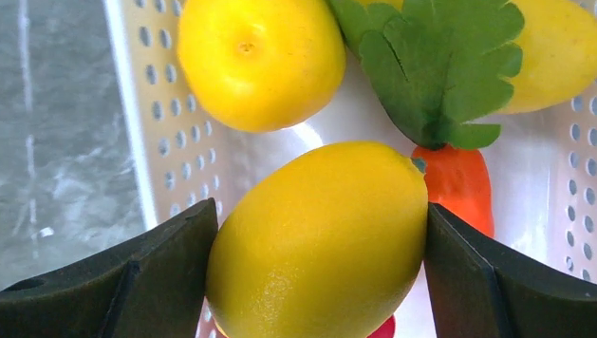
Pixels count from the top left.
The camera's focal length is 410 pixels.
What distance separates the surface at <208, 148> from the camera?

It's 0.221 m away.

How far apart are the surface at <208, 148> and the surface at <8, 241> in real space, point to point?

About 0.163 m apart.

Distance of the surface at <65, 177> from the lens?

Looks like 0.267 m.

